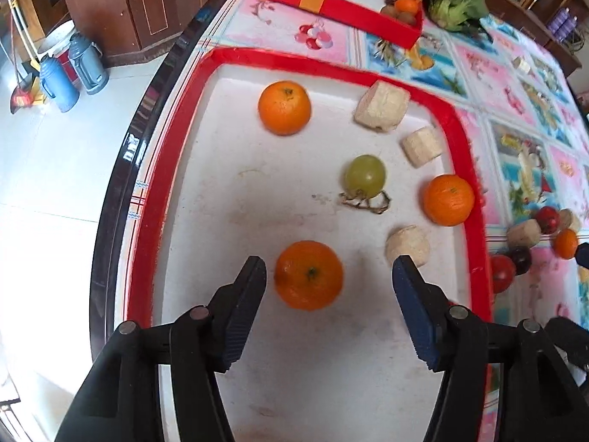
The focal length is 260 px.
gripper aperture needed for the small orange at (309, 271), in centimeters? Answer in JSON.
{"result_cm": 3}
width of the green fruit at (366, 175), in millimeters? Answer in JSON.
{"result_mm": 25}
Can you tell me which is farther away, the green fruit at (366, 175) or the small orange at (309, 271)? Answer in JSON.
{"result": "green fruit"}
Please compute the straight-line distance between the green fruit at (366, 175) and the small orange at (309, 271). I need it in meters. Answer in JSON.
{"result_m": 0.07}
